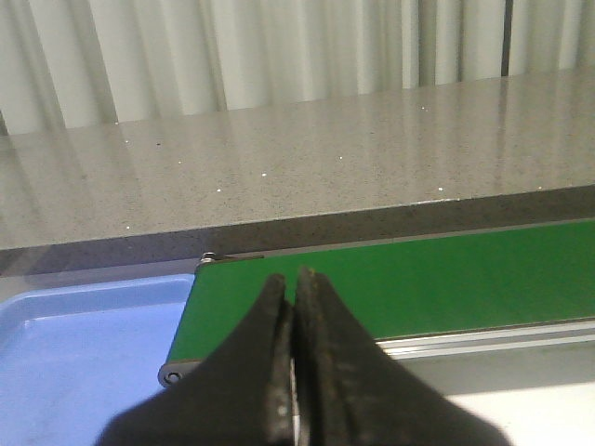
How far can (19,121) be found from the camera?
1128mm

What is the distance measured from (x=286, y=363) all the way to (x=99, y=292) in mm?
556

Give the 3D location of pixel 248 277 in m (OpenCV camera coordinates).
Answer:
(-0.053, 0.080, 0.485)

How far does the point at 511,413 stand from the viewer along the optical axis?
38.2cm

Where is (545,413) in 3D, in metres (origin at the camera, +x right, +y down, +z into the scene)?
(0.203, 0.173, 0.377)

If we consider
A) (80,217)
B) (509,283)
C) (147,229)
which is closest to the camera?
(509,283)

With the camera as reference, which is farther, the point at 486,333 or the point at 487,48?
the point at 487,48

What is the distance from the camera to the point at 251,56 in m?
1.08

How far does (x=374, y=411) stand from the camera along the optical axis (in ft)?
0.20

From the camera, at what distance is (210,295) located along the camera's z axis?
464 mm

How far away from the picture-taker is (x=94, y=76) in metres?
1.10

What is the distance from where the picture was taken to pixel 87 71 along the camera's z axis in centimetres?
109.3

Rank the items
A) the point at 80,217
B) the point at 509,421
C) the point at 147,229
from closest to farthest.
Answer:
the point at 509,421 < the point at 147,229 < the point at 80,217

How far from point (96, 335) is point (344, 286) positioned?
0.988 feet

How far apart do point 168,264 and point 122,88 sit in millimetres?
681

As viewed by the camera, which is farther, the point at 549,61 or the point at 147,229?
the point at 549,61

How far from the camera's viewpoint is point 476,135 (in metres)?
0.74

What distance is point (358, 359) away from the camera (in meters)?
0.07

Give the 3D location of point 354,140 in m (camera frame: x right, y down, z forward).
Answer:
(0.098, -0.107, 0.792)

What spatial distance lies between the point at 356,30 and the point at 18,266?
82.5 centimetres

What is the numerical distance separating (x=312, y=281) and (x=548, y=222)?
1.747 feet

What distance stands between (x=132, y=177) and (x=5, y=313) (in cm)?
27.9

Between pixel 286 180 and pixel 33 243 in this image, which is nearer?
pixel 33 243
